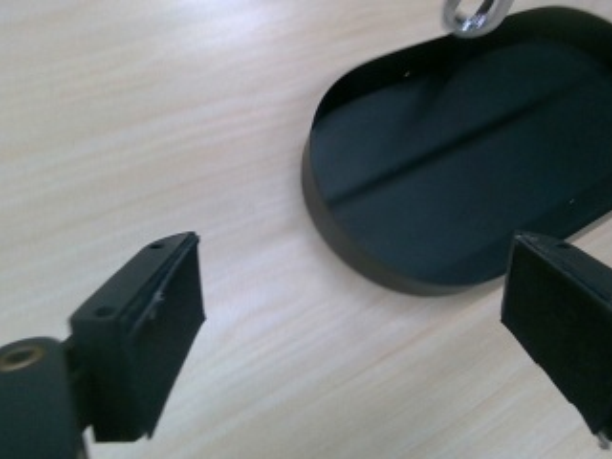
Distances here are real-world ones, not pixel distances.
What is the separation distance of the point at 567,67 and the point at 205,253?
0.318 m

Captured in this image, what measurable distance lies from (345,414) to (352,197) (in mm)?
123

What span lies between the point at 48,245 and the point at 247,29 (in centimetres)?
19.2

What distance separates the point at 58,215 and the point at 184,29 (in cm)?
15.1

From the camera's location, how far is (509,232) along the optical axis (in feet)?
0.874

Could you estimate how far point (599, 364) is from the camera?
69mm

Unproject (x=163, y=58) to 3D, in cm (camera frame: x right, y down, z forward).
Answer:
(-9.3, -11.2, 27.3)

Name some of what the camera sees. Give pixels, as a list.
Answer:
- key ring [477,20]

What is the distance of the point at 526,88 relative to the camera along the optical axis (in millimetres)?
313

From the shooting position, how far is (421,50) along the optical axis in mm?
277

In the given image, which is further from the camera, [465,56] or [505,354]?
[465,56]

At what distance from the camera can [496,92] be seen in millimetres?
307

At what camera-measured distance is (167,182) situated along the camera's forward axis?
24.1cm

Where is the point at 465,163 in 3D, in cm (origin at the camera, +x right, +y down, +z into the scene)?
(10.8, -4.5, 28.0)

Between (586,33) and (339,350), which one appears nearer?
(339,350)

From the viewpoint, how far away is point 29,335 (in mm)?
201

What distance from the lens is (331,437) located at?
205 millimetres
